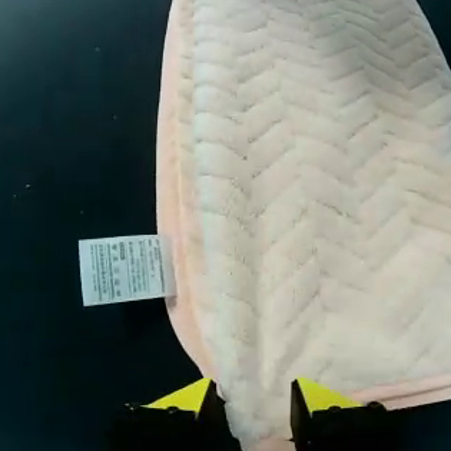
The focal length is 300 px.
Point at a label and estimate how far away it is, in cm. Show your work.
Pixel: (125, 271)
Edge pixels: (122, 236), (129, 301)
Span in the image = sqrt((129 - 122)^2 + (301 - 236)^2) = 65 px
Actual span ≈ 2.9 cm
Depth = focal length * actual span / span in the image = 300 * 2.9 / 65 = 13.4 cm
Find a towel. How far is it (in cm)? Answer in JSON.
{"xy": [331, 166], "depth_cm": 12.9}
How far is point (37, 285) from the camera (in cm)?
13.8
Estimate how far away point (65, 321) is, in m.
0.138
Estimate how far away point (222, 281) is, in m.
0.113
